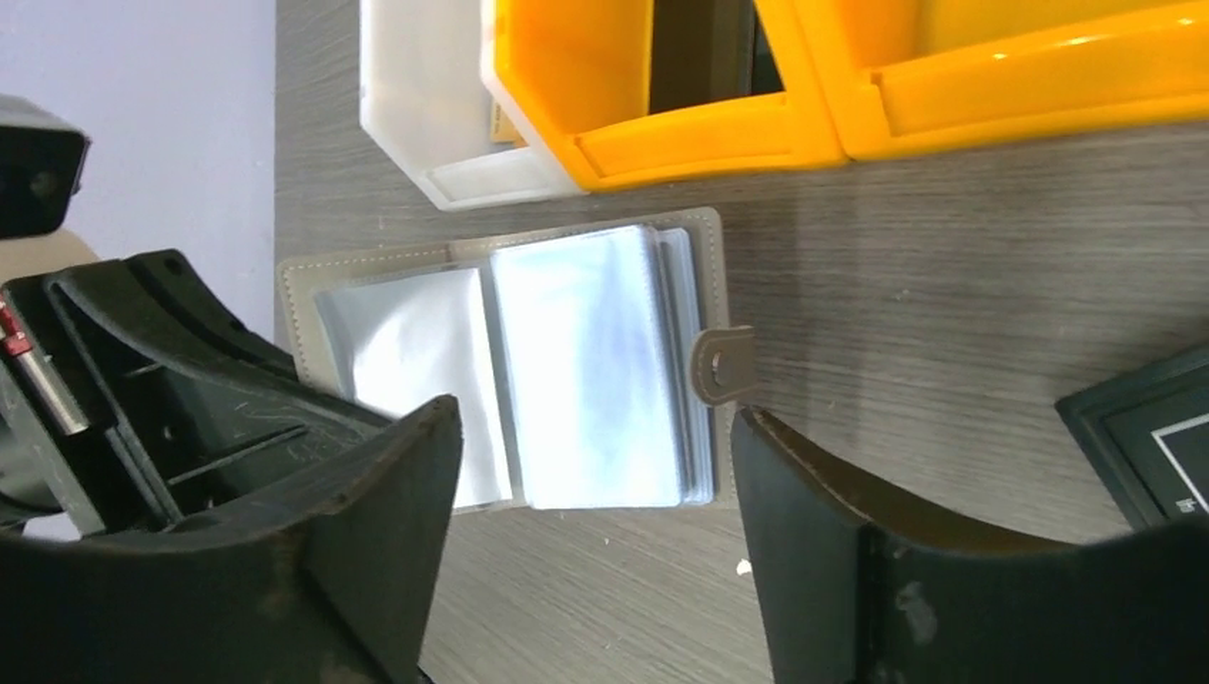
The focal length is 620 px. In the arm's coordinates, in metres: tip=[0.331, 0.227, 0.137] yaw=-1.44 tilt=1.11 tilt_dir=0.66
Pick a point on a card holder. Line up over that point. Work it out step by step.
Card holder: pixel (716, 359)
Where the gripper would land: (716, 400)
Offset right in the picture ~ -0.002 m
Offset up in the picture ~ 0.012 m
Picture right, in the arm's axes = (cos(yaw), sin(yaw)) = (cos(-1.44), sin(-1.44)) = (0.130, -0.991)
Picture up, in the arm's axes = (-sin(yaw), cos(yaw)) = (0.991, 0.130)
Move = offset right * picture right + offset up * picture up = -0.002 * (0.130, -0.991) + 0.012 * (0.991, 0.130) = (0.012, 0.004) m
Target = tip + move = (0.331, 0.227) + (0.012, 0.004) = (0.343, 0.231) m
Length of the move = sqrt(0.012**2 + 0.004**2) = 0.013 m
Already lined up (within 0.02 m)? 0.013 < 0.02, so yes
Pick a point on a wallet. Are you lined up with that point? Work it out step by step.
Wallet: pixel (518, 321)
Where the gripper would land: (716, 400)
Offset right in the picture ~ -0.065 m
Offset up in the picture ~ 0.025 m
Picture right, in the arm's axes = (cos(yaw), sin(yaw)) = (cos(-1.44), sin(-1.44)) = (0.130, -0.991)
Picture up, in the arm's axes = (-sin(yaw), cos(yaw)) = (0.991, 0.130)
Move = offset right * picture right + offset up * picture up = -0.065 * (0.130, -0.991) + 0.025 * (0.991, 0.130) = (0.016, 0.068) m
Target = tip + move = (0.331, 0.227) + (0.016, 0.068) = (0.347, 0.295) m
Length of the move = sqrt(0.016**2 + 0.068**2) = 0.070 m
Lined up (within 0.02 m)? 0.070 >= 0.02, so no
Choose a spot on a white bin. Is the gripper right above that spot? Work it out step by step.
White bin: pixel (425, 99)
Where the gripper would land: (716, 400)
Offset right in the picture ~ -0.203 m
Offset up in the picture ~ 0.151 m
Picture right, in the arm's axes = (cos(yaw), sin(yaw)) = (cos(-1.44), sin(-1.44)) = (0.130, -0.991)
Picture up, in the arm's axes = (-sin(yaw), cos(yaw)) = (0.991, 0.130)
Move = offset right * picture right + offset up * picture up = -0.203 * (0.130, -0.991) + 0.151 * (0.991, 0.130) = (0.123, 0.221) m
Target = tip + move = (0.331, 0.227) + (0.123, 0.221) = (0.454, 0.448) m
Length of the move = sqrt(0.123**2 + 0.221**2) = 0.253 m
Lined up (within 0.02 m)? 0.253 >= 0.02, so no
